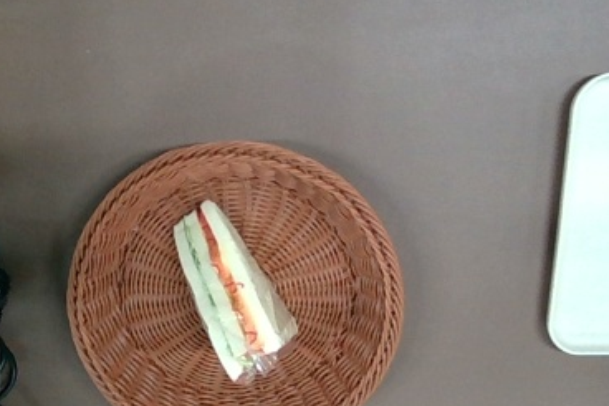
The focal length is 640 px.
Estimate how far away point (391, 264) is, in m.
0.544
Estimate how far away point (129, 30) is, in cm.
55.8
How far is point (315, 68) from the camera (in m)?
0.562
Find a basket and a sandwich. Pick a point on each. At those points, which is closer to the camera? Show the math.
Basket: pixel (129, 335), depth ≈ 60.8 cm
Sandwich: pixel (234, 290), depth ≈ 51.4 cm
Depths: 51.4 < 60.8
Closer: sandwich
